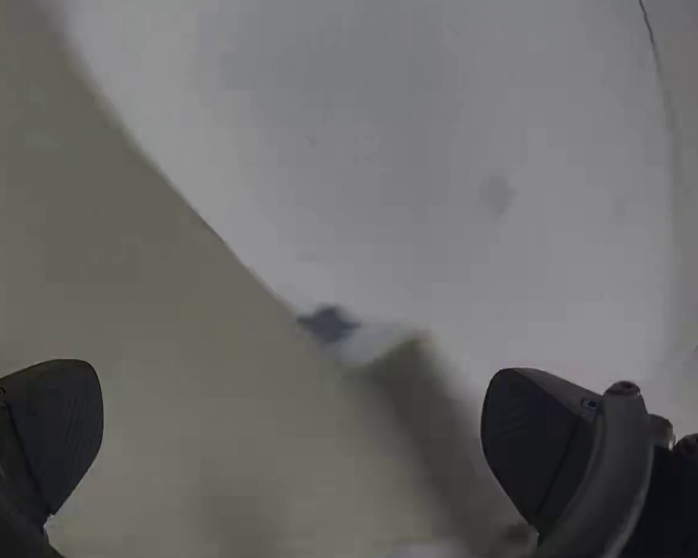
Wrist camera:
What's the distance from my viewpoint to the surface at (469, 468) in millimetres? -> 963
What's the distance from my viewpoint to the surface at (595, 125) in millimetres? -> 1342
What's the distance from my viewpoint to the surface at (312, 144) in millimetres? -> 1091
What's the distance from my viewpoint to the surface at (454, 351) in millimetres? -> 1736
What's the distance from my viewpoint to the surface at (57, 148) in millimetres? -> 549
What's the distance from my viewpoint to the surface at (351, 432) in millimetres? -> 882
